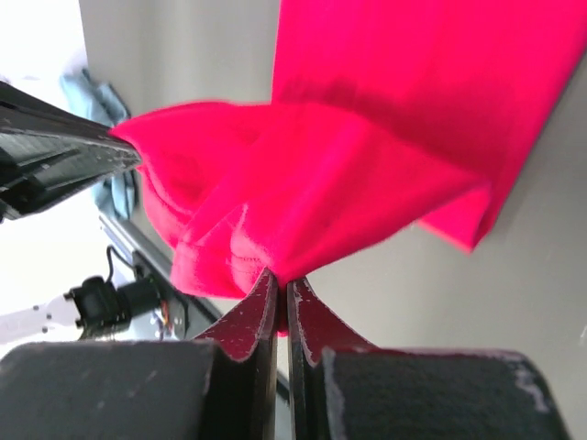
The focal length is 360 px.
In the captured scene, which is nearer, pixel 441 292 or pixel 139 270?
pixel 441 292

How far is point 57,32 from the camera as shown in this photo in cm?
63.2

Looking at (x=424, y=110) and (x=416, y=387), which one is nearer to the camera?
(x=416, y=387)

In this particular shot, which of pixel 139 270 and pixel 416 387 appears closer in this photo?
pixel 416 387

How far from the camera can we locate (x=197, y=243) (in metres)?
0.160

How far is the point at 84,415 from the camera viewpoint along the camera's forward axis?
1.18 inches

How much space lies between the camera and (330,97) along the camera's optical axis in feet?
0.866

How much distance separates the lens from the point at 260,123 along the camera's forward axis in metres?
0.195

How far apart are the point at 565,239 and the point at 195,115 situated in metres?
0.206

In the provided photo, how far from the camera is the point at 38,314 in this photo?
0.498 meters

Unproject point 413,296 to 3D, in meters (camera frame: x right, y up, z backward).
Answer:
(0.088, -0.054, -0.263)

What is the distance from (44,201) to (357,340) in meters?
0.221

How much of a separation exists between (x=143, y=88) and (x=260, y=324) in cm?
49.8

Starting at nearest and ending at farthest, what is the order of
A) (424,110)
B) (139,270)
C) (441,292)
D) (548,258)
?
1. (548,258)
2. (424,110)
3. (441,292)
4. (139,270)

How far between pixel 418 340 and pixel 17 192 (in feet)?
0.940

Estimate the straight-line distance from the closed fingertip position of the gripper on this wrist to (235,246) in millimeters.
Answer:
24

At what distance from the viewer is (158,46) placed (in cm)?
43.3

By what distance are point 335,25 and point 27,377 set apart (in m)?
0.262

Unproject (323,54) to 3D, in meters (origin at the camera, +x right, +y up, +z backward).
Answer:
(0.021, 0.121, -0.257)

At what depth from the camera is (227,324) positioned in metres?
0.087

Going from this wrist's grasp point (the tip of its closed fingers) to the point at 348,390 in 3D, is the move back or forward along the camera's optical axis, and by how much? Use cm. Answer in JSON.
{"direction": "back", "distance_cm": 11.7}

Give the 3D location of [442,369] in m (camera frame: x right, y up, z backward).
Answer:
(0.014, -0.014, -0.033)

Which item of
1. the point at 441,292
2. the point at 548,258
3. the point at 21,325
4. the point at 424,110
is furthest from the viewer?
the point at 21,325

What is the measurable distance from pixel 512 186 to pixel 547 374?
4.49 inches

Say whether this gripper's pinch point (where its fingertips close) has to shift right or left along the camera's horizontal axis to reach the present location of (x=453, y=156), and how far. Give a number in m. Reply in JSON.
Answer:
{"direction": "right", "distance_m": 0.099}

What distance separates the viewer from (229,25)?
0.329 meters

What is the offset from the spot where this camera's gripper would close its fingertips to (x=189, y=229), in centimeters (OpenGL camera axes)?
(-4.4, 1.7, -1.6)
